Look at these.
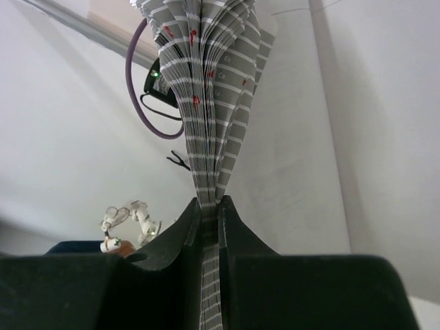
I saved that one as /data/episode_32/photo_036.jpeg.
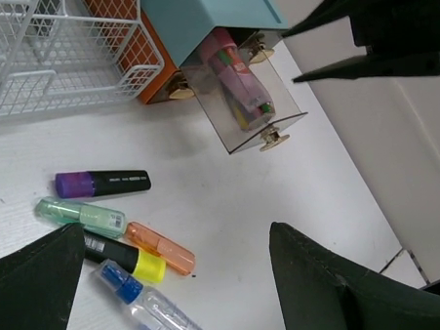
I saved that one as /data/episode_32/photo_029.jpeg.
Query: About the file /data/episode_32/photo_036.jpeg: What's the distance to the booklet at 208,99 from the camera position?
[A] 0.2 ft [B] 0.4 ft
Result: [B] 0.4 ft
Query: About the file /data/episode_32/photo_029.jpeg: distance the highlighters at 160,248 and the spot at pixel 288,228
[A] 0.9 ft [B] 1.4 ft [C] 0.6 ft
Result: [A] 0.9 ft
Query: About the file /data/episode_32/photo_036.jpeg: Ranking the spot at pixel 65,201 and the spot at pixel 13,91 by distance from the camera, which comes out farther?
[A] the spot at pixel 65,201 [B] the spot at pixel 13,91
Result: [A] the spot at pixel 65,201
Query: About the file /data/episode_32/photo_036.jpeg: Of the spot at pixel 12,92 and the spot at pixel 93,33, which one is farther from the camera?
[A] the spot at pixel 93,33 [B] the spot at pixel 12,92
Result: [B] the spot at pixel 12,92
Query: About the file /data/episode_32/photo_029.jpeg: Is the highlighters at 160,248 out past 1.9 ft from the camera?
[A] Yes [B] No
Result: [B] No
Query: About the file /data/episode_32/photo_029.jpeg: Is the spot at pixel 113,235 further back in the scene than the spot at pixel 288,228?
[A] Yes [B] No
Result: [A] Yes
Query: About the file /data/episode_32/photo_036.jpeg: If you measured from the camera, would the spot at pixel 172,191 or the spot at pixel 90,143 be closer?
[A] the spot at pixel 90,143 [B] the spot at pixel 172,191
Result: [A] the spot at pixel 90,143
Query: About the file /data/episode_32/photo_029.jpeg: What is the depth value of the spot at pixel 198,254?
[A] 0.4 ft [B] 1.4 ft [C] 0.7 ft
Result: [B] 1.4 ft
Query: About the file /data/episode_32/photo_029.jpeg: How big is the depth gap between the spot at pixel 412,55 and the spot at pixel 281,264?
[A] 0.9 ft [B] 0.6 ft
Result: [B] 0.6 ft
